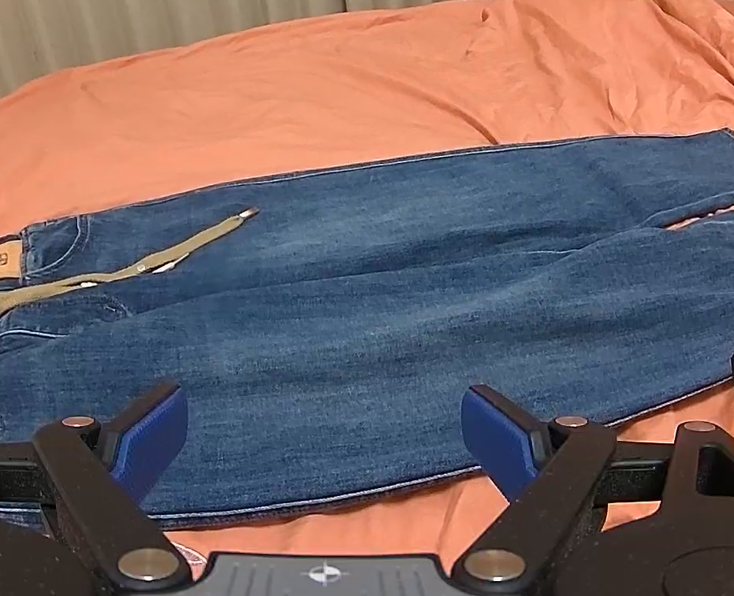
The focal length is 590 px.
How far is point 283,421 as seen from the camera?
0.379m

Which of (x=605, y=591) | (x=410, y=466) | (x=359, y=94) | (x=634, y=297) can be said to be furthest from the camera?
(x=359, y=94)

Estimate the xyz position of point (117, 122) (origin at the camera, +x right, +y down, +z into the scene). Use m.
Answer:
(-0.358, -0.252, 0.777)

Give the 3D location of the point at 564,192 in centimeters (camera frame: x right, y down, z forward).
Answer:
(20.8, -10.8, 59.2)

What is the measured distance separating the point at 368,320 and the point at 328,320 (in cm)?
2.9

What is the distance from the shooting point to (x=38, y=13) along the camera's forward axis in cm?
123.5

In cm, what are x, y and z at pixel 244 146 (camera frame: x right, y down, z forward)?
(-14.5, -18.0, 68.4)

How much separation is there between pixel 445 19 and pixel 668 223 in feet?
2.059

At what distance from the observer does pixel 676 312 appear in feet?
1.409

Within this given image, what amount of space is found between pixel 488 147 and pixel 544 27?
0.415 metres

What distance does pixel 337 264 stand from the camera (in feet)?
1.650

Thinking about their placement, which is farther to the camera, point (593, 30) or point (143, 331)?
point (593, 30)

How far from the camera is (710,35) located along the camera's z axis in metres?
0.819

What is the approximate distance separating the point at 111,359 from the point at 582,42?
0.852 meters

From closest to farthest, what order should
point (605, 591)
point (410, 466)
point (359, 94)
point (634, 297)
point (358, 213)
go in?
point (605, 591)
point (410, 466)
point (634, 297)
point (358, 213)
point (359, 94)

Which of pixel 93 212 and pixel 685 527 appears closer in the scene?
pixel 685 527

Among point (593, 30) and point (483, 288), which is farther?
point (593, 30)

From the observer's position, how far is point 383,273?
0.477 metres

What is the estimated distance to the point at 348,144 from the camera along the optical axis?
691 mm

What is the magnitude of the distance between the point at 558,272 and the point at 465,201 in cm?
17.2

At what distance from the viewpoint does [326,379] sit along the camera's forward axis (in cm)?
39.8

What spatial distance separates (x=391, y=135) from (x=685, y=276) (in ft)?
1.280

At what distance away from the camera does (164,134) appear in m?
0.731
